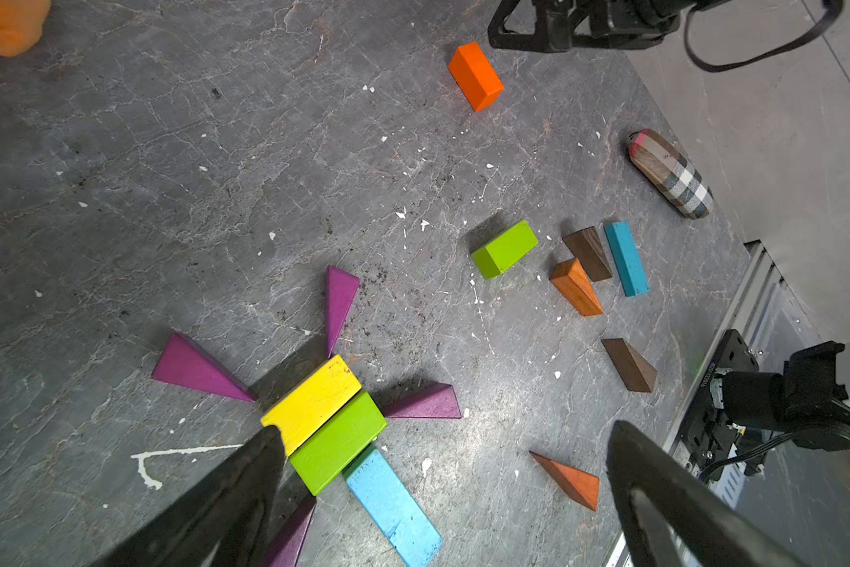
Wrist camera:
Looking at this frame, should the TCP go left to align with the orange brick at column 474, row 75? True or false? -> False.
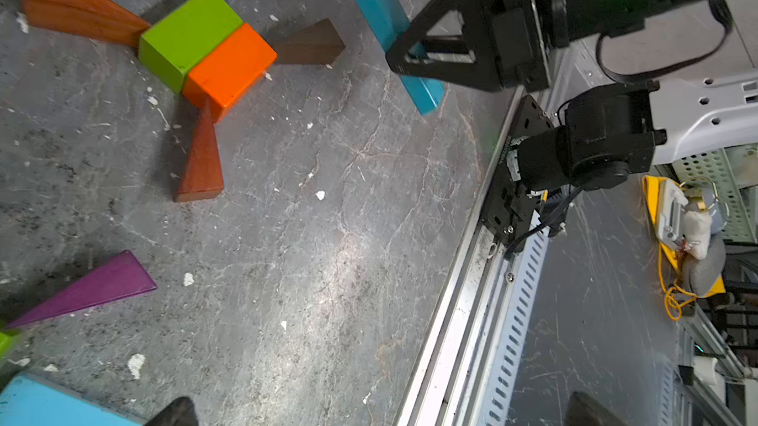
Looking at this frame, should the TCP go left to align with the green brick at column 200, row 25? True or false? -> True.
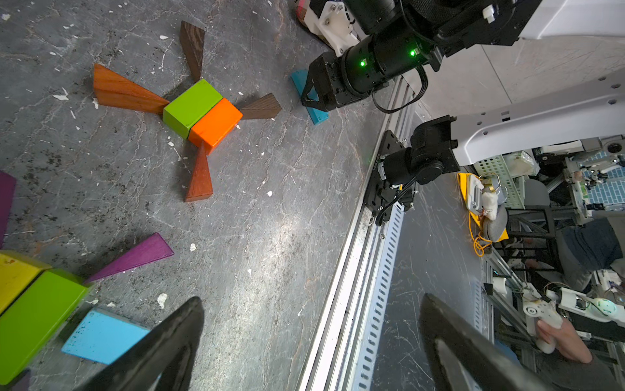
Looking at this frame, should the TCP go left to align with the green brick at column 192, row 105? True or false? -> True.
